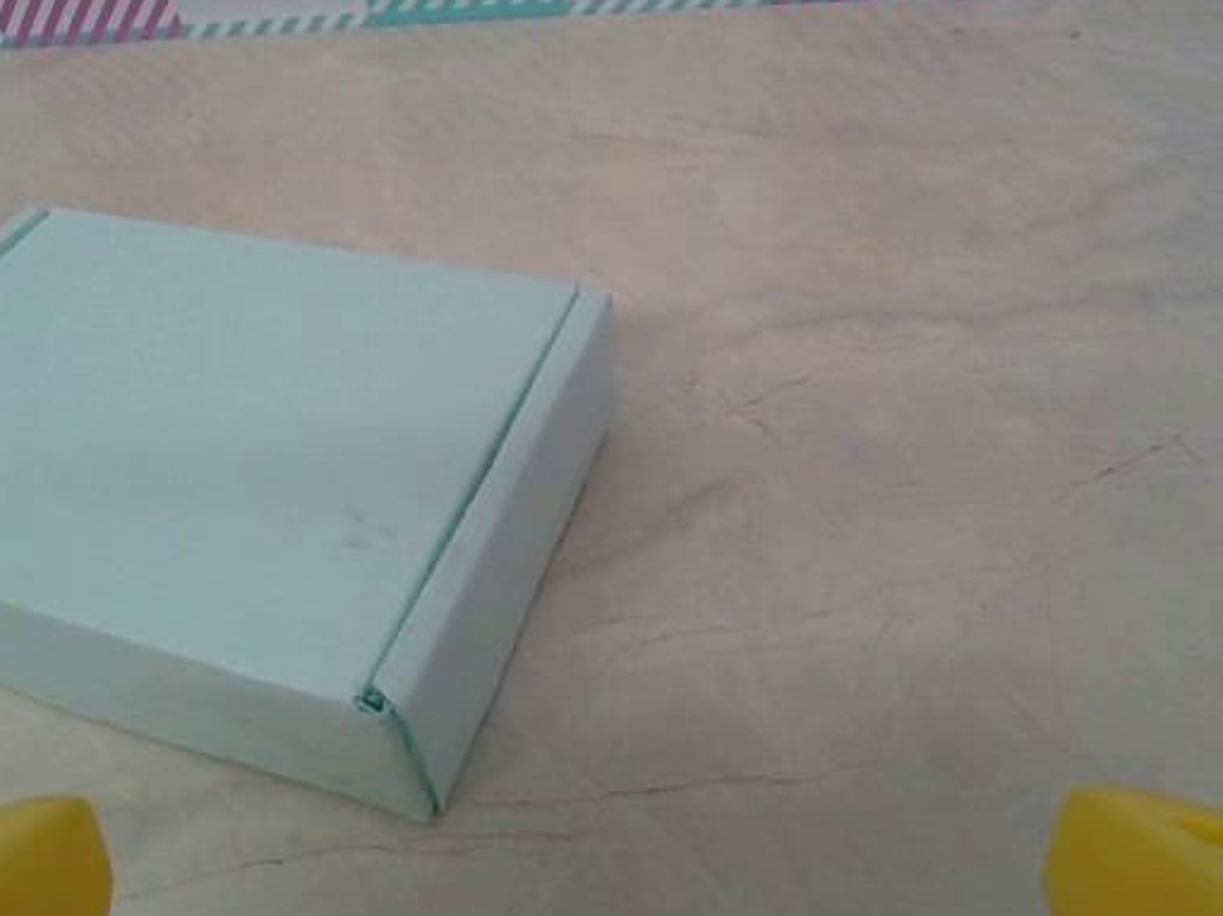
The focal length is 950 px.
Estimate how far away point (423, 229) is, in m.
0.29
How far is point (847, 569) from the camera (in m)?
0.20
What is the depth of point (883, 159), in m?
0.29
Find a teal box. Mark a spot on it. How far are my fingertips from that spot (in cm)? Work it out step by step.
Where the fingertips would meet: at (574, 842), depth ~ 9.3 cm
Teal box: at (221, 495), depth ~ 16.7 cm
Forward = object depth - fingertip depth = 16.7 - 9.3 = 7.4 cm
Right of the fingertips ~ -6.2 cm
Down from the fingertips ~ -3.4 cm
Distance = sqrt(forward**2 + right**2 + down**2) = sqrt(7.4**2 + (-6.2)**2 + (-3.4)**2) = 10.2 cm
